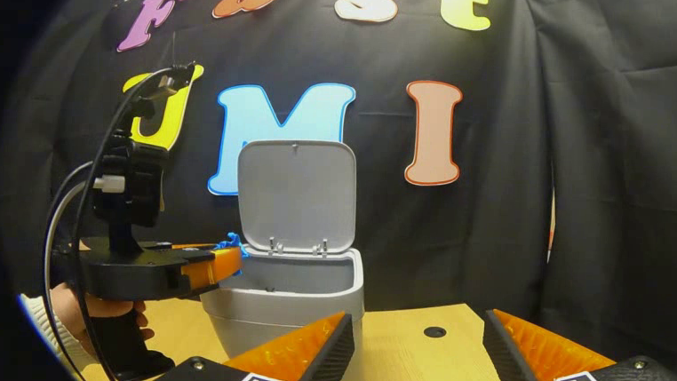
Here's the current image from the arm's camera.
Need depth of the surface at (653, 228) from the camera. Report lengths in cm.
Roughly 32.0 cm.

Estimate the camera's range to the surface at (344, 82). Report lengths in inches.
Roughly 27.0 in.

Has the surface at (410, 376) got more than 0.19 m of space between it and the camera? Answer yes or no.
Yes.

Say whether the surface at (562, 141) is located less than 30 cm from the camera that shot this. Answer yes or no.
No.

